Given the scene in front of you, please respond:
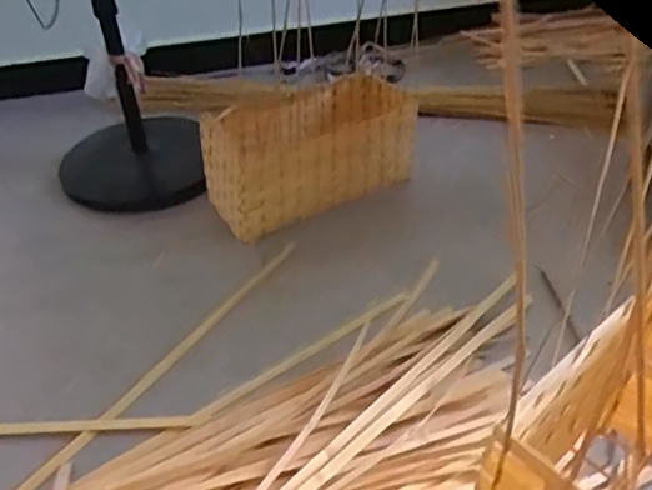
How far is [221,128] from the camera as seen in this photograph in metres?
1.392

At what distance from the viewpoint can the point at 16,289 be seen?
138.2cm

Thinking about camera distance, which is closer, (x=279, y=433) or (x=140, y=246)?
(x=279, y=433)

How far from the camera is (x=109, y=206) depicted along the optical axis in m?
1.651

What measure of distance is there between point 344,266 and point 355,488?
0.523 meters

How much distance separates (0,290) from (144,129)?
482mm

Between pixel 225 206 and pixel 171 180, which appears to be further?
pixel 171 180

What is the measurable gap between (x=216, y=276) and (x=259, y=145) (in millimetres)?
297

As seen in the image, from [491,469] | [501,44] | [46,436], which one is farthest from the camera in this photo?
[501,44]

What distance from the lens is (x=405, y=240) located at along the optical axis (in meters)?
1.380

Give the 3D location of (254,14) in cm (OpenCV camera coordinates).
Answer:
(-20.2, -64.9, 196.1)

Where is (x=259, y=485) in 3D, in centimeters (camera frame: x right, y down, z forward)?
(-8.8, 31.6, 91.6)

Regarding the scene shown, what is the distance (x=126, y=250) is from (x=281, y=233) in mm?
310

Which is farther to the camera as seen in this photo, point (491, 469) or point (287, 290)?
point (287, 290)

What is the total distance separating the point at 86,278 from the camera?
4.566ft

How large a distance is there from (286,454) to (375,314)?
0.337m

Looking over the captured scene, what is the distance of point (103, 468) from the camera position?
102.0 centimetres

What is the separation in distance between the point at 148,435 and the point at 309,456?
0.881 feet

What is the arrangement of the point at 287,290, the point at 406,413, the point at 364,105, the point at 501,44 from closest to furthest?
the point at 406,413 → the point at 287,290 → the point at 364,105 → the point at 501,44

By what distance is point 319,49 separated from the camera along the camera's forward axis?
2064mm

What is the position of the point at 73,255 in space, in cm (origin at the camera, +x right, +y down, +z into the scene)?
(-51.7, 2.2, 142.4)

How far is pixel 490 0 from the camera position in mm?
2126

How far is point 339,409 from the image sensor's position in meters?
1.040
